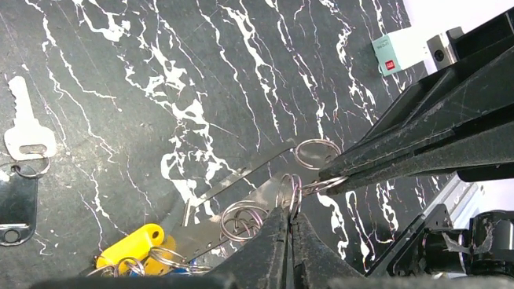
distance left right from fingers to the yellow tag @ <132, 246>? Answer: Left 4.2 in
What is the distance that the fingertips are from the silver key? Answer: About 6.9 in
Is the black tag @ <14, 188> leftwards compared to the claw? Answer: Yep
How much farther forward along the approach axis is the black tag @ <14, 188> than the fingertips? Answer: About 1.5 in
